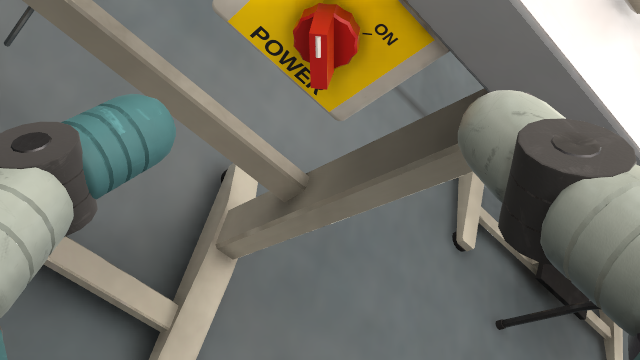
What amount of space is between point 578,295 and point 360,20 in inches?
72.58

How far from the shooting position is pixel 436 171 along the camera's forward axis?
0.670 m

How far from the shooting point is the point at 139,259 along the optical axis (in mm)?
954

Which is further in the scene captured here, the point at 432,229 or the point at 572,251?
the point at 432,229

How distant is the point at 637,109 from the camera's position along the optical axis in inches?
13.75

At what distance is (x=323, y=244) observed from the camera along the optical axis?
128.1 cm

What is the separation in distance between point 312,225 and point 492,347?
0.965 m

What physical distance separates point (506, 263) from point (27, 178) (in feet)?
6.002

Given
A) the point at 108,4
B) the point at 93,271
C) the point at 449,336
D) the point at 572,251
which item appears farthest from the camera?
the point at 449,336

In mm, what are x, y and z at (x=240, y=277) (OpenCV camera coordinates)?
(-145, 177, 1083)

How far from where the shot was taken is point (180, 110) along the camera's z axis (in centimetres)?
78.0

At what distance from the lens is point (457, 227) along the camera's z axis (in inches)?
66.41

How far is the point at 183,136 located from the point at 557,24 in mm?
912

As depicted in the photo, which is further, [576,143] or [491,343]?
[491,343]

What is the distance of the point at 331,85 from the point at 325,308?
92.9cm

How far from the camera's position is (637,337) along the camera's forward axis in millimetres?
139

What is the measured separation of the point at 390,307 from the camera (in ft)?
4.437

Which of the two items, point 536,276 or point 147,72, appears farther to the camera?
point 536,276

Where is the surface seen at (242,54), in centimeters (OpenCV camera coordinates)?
(-17.6, -28.6, 135.6)

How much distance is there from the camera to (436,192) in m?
1.720

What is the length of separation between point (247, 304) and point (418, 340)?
0.493m

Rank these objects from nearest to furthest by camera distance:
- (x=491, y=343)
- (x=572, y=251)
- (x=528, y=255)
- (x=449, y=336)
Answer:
(x=572, y=251), (x=528, y=255), (x=449, y=336), (x=491, y=343)

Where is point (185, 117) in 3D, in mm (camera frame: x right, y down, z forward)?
(-178, -83, 787)
